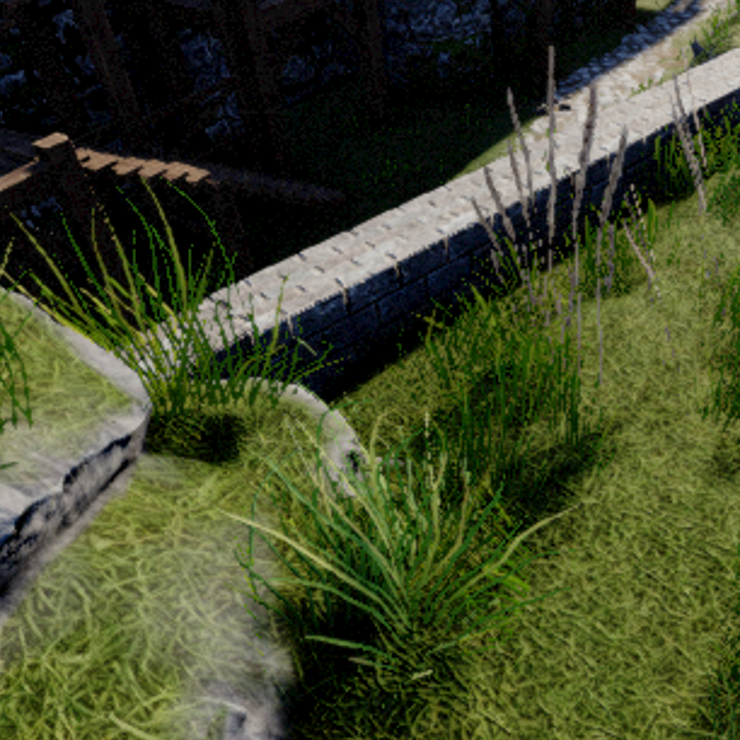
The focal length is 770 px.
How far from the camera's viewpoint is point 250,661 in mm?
2365

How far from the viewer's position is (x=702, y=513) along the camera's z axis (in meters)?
2.78

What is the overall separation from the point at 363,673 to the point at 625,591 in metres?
0.95

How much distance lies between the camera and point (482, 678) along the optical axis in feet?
7.86

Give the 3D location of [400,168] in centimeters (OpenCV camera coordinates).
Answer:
(70, -383, 1552)

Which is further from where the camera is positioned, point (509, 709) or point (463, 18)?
point (463, 18)

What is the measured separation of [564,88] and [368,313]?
15006 mm

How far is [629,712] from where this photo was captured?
2244 mm

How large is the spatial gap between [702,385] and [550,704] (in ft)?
5.79

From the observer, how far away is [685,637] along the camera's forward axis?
2403 millimetres

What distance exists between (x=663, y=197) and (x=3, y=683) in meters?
5.27

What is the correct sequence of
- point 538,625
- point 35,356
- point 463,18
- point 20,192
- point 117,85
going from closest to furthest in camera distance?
point 538,625 < point 35,356 < point 20,192 < point 117,85 < point 463,18

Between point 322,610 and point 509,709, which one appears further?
point 322,610

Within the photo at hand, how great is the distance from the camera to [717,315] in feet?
12.1

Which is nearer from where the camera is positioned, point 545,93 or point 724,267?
point 724,267

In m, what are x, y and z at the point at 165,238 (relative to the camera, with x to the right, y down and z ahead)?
(-3.28, -2.11, 13.82)

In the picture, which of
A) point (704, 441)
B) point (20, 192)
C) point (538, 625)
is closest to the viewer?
point (538, 625)

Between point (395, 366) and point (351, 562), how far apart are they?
2153 millimetres

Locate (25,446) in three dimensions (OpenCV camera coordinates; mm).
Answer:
(-985, 239, 2414)

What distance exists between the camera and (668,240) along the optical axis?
14.4ft

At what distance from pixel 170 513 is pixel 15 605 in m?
0.57

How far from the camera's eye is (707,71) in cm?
623

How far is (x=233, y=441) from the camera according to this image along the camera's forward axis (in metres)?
3.14
